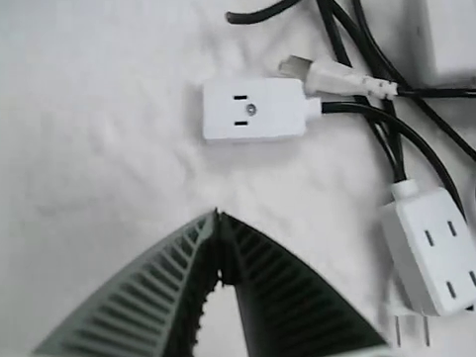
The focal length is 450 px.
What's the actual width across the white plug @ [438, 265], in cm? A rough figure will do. 3
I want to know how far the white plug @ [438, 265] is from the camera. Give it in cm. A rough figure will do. 18
